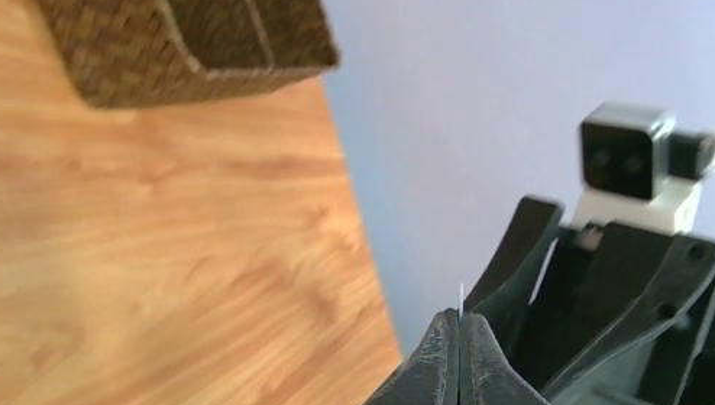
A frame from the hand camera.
### whats closer to the camera the spot at (77, 126) or the spot at (698, 126)
spot at (77, 126)

### From the camera, how far is the spot at (28, 357) (cm)? Round it.
33

### How far are the spot at (28, 357) and the spot at (77, 126) from each other (cm)? Round it.
14

### From the camera's point of view, is the spot at (372, 80) or the spot at (316, 71) farther away?
spot at (372, 80)

### Can you tell how far the spot at (705, 274) is from the camera (cm)? Round it.
24

### Compute the depth of the spot at (482, 346) in camera coordinates. Answer in cm. Round it.
11

### In three-dimensional space, how far apart are the spot at (316, 71) and the spot at (372, 80) (cm)? Round it.
25

